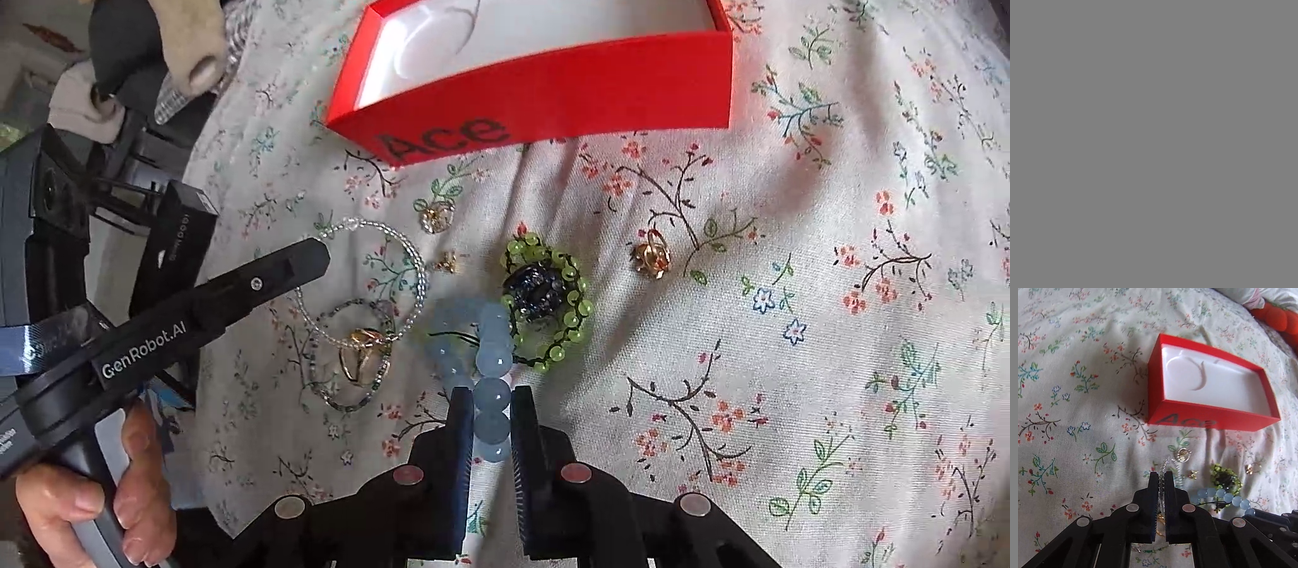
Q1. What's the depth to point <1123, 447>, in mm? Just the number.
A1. 158

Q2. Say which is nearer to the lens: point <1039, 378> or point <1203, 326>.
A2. point <1039, 378>

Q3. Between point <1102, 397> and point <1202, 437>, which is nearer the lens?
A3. point <1102, 397>

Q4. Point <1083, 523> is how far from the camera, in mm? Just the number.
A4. 63

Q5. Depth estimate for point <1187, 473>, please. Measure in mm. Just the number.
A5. 173

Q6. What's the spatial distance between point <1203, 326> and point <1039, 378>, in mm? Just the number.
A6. 366

